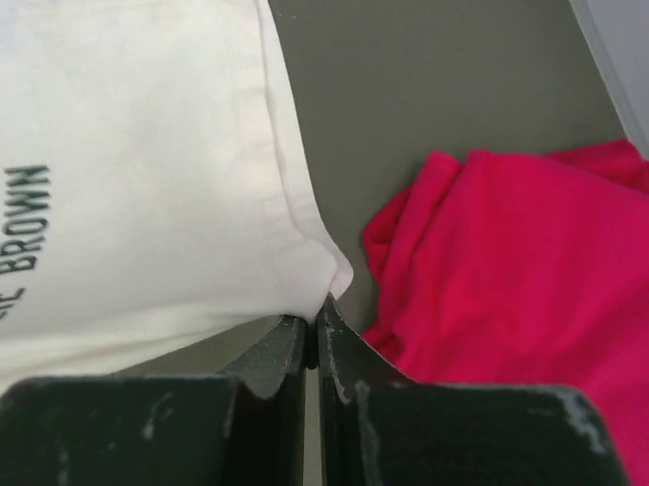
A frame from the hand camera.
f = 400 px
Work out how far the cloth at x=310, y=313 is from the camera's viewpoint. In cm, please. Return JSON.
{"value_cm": 11.7}

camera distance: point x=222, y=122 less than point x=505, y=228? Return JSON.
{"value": true}

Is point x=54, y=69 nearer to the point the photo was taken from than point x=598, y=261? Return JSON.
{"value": true}

